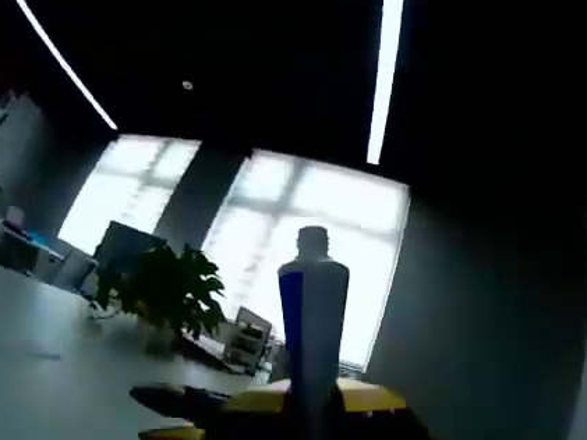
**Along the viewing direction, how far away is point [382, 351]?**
Relative to the camera, point [382, 351] sits at a depth of 211.6 centimetres.

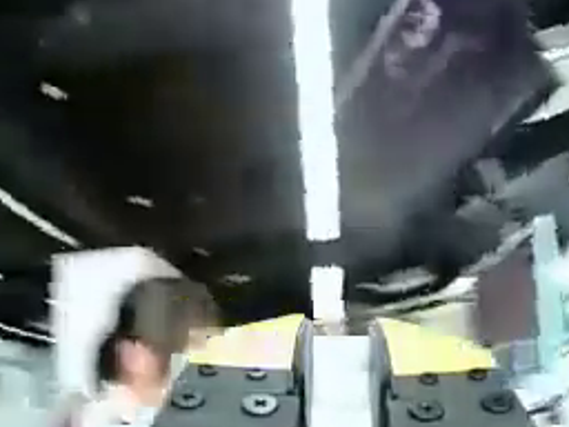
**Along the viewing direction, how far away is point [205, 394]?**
Relative to the camera, point [205, 394] sits at a depth of 7.8 centimetres.

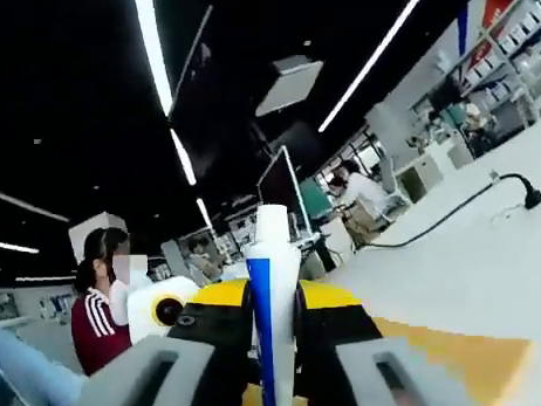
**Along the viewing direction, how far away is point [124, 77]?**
Relative to the camera, point [124, 77] sits at a depth of 225.3 centimetres.

